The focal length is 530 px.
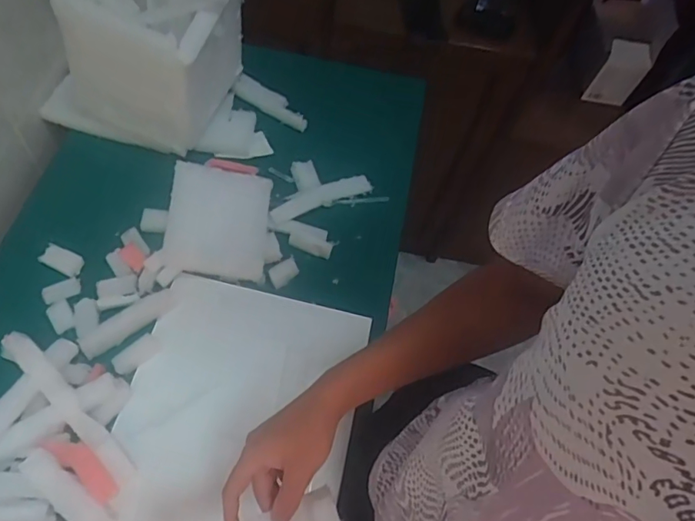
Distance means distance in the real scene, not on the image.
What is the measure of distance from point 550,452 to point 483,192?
1.27m

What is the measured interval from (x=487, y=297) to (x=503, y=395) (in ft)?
0.59

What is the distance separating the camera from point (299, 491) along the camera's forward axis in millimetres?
469

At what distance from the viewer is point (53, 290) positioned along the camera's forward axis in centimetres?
74.7

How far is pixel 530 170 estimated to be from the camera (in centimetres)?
147.0

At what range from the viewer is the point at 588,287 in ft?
0.89

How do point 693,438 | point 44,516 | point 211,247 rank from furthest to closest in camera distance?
point 211,247 → point 44,516 → point 693,438

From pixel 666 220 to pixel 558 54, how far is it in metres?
1.07

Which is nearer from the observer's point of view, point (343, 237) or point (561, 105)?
point (343, 237)

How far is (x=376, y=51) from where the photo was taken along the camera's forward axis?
40.64 inches

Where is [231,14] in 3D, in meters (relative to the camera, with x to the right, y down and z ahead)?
(-0.177, -0.374, 0.797)

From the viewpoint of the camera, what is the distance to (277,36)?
1.18 metres

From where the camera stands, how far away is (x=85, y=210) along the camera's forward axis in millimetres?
774

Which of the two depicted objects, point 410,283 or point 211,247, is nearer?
point 211,247

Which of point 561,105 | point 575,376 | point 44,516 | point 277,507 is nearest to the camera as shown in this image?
point 575,376

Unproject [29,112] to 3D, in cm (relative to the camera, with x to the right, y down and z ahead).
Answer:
(-53.3, -24.8, 85.0)

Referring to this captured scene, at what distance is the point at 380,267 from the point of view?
0.84 metres

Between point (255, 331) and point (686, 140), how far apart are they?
608mm

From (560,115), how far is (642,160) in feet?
3.82

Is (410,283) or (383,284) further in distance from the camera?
(410,283)

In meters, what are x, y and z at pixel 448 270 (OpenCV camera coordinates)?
(0.326, 0.034, 1.770)

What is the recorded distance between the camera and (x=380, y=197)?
0.90 m

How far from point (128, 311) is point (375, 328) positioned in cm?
35.8
